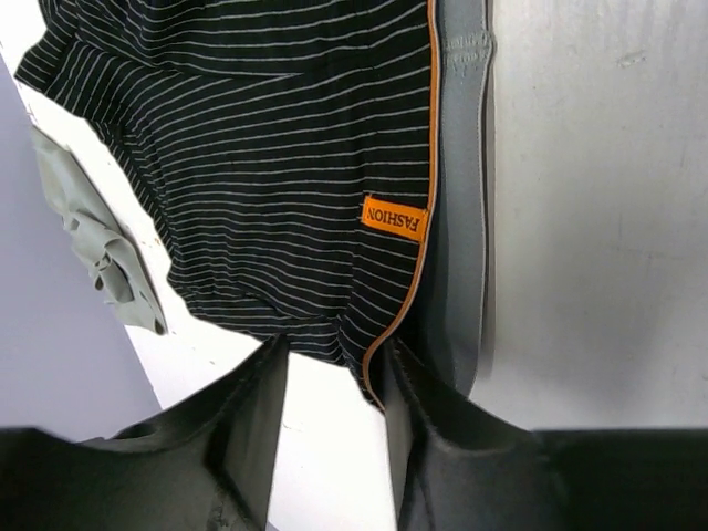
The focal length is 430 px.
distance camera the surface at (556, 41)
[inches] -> Approximately 3.9 inches
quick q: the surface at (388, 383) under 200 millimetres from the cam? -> Yes
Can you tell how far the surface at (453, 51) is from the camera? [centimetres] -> Approximately 11.5 centimetres
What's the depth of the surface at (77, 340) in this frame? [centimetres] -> Approximately 49.7 centimetres
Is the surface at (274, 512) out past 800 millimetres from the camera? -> No
